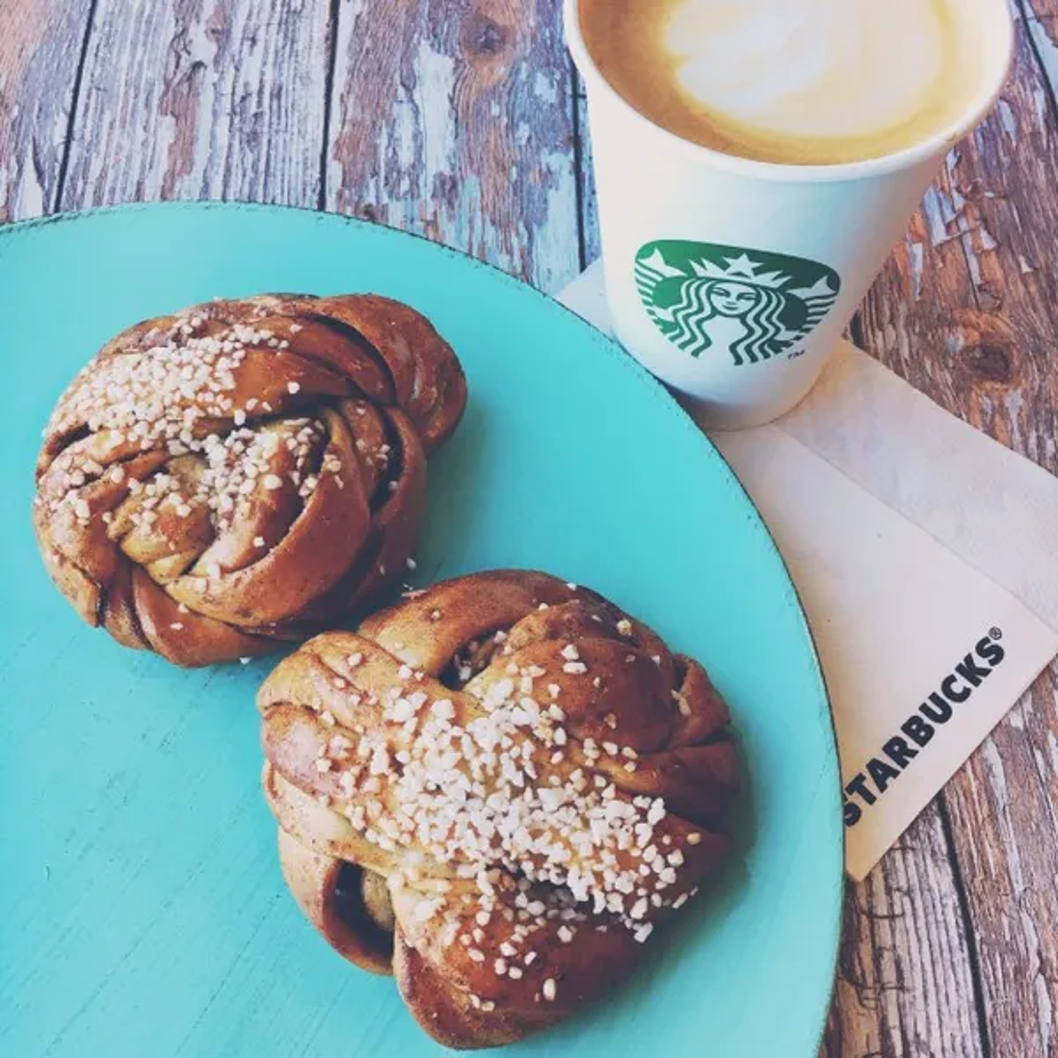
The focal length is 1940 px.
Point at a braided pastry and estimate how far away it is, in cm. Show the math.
Position in the image: (494, 797)
Edge pixels: (275, 812), (737, 776)
Size in pixels = √((737 - 275)² + (812 - 776)²) = 463 px
Physical size ≈ 10.5 cm
Distance = focal length × physical size / size in pixels = 1940 × 10.5 / 463 = 44.0 cm
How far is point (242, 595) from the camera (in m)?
0.459
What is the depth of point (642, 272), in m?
0.496
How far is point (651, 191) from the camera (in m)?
0.464
